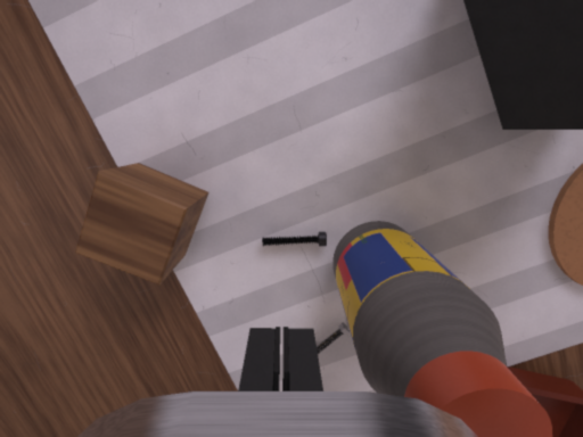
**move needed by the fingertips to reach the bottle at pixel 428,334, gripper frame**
4.1 cm right, 1.4 cm up and 2.0 cm back

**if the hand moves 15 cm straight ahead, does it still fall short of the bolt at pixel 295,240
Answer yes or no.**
no

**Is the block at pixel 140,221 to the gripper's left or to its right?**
left

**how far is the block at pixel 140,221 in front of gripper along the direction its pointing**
3.3 cm

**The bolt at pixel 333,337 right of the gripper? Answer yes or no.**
yes

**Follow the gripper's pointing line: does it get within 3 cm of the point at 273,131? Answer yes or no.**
no

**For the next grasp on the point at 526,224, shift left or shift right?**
right

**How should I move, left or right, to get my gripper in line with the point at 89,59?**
left

